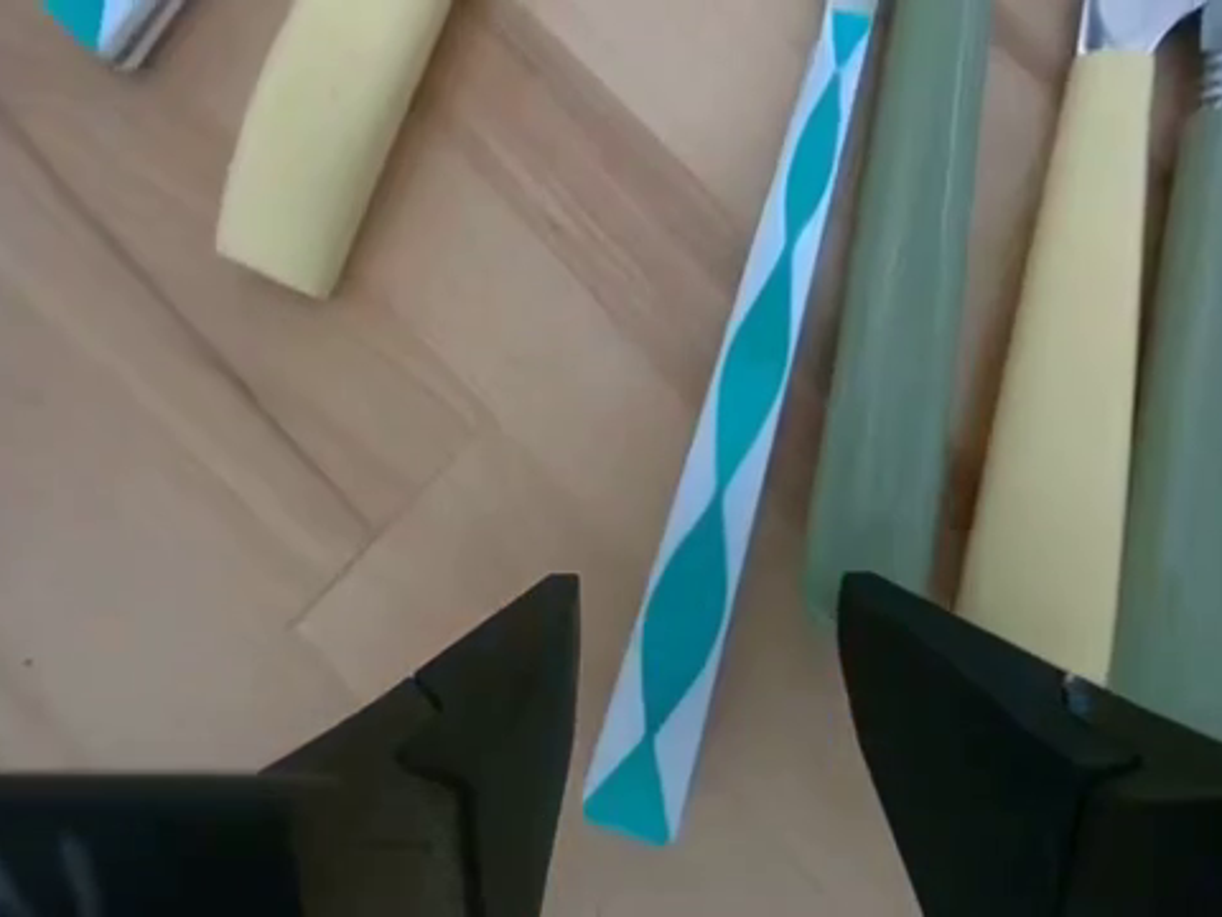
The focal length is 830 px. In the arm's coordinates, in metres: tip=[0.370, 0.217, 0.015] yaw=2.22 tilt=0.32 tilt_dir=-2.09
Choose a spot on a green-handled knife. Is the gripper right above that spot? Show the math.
Green-handled knife: pixel (1179, 658)
Going straight down, the gripper lands at: (708, 595)
Gap right in the image ≈ 0.064 m
Gap up in the image ≈ -0.008 m
Image right, in the arm's axes = (cos(yaw), sin(yaw)) = (cos(2.22), sin(2.22)) = (-0.605, 0.797)
Image up, in the arm's axes = (-sin(yaw), cos(yaw)) = (-0.797, -0.605)
Move = gap right × image right + gap up × image up = 0.064 × (-0.605, 0.797) + (-0.008) × (-0.797, -0.605) = (-0.032, 0.056) m
Goal = tip + move = (0.370, 0.217) + (-0.032, 0.056) = (0.338, 0.273) m
Length of the move = √((-0.032)² + 0.056²) = 0.064 m
Lined up (within 0.02 m)? 0.064 ≥ 0.02, so no
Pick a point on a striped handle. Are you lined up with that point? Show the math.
Striped handle: pixel (642, 762)
Going straight down, the gripper lands at: (708, 595)
Gap right in the image ≈ -0.009 m
Gap up in the image ≈ -0.023 m
Image right, in the arm's axes = (cos(yaw), sin(yaw)) = (cos(2.22), sin(2.22)) = (-0.605, 0.797)
Image up, in the arm's axes = (-sin(yaw), cos(yaw)) = (-0.797, -0.605)
Move = gap right × image right + gap up × image up = -0.009 × (-0.605, 0.797) + (-0.023) × (-0.797, -0.605) = (0.024, 0.007) m
Goal = tip + move = (0.370, 0.217) + (0.024, 0.007) = (0.394, 0.224) m
Length of the move = √(0.024² + 0.007²) = 0.025 m
Lined up (within 0.02 m)? 0.025 ≥ 0.02, so no
